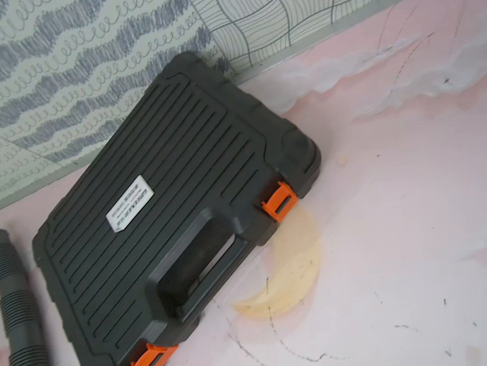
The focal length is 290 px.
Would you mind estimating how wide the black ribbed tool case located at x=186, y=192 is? 0.355 m.
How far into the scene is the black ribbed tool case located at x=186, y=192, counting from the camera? 0.350 m.
